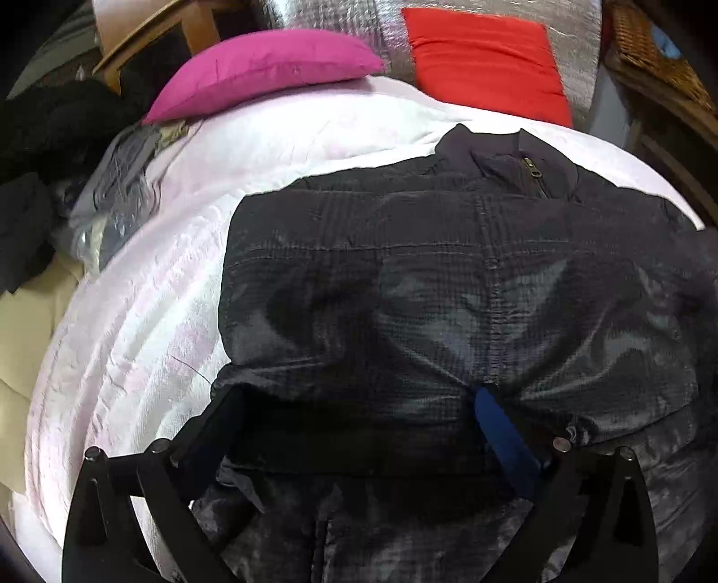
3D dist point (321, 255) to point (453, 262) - 2.6in
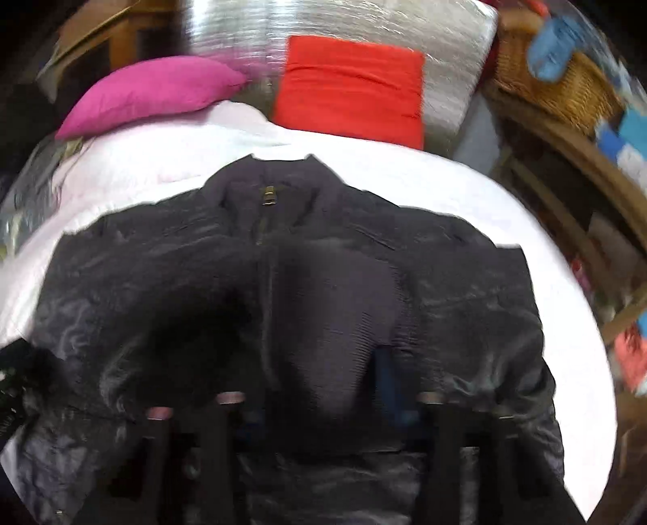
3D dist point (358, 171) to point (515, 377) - 14.0in
